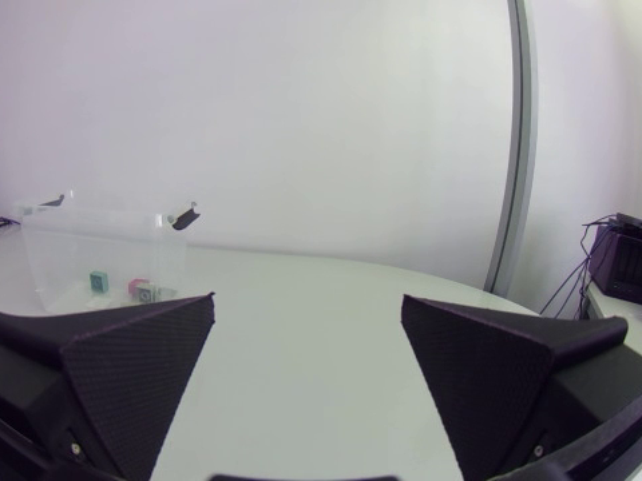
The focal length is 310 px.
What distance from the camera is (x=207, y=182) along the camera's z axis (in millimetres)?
740

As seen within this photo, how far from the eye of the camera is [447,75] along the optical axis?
28.92 inches

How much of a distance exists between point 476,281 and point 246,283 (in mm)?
752

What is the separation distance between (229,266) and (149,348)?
2.063ft

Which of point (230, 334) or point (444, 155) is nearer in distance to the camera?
point (230, 334)

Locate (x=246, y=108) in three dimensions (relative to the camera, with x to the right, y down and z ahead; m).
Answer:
(-0.187, -0.332, 0.703)

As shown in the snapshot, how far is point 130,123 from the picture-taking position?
66.6 centimetres

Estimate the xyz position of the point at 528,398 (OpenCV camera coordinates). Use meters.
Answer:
(0.040, 0.031, 0.042)

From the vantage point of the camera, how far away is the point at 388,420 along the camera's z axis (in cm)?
28.1

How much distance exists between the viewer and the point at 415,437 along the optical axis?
0.835ft

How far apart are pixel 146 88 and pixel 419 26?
2.591 ft

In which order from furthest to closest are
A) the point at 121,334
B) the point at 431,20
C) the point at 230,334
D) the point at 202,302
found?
the point at 431,20 → the point at 230,334 → the point at 202,302 → the point at 121,334

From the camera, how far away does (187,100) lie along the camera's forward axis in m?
0.675

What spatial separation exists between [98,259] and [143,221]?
101mm

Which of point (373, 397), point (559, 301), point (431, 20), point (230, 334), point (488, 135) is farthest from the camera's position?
point (559, 301)

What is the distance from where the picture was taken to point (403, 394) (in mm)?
321

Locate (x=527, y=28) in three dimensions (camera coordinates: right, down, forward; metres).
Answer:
(0.532, -0.524, 0.492)

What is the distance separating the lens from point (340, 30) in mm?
671

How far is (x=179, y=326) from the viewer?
0.246 feet

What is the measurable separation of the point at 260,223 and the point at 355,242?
0.857 ft

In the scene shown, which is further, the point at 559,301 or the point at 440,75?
the point at 559,301

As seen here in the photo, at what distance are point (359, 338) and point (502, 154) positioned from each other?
0.766m
